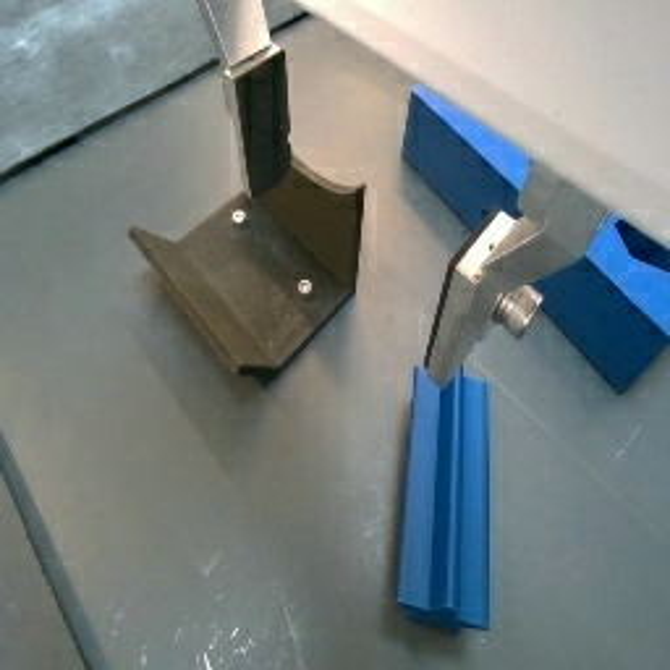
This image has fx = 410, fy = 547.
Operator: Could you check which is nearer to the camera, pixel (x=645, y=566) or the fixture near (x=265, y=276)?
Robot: pixel (x=645, y=566)
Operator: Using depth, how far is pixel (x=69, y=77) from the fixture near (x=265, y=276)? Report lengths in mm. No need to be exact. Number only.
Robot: 246
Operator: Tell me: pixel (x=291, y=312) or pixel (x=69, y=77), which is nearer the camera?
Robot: pixel (x=291, y=312)
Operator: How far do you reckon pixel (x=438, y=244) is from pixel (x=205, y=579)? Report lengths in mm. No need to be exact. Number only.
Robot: 244
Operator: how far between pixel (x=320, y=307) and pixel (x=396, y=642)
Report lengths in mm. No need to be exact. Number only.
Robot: 160
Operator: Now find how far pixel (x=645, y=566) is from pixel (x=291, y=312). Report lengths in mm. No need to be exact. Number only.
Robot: 234
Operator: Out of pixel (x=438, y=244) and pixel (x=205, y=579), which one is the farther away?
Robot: pixel (x=438, y=244)
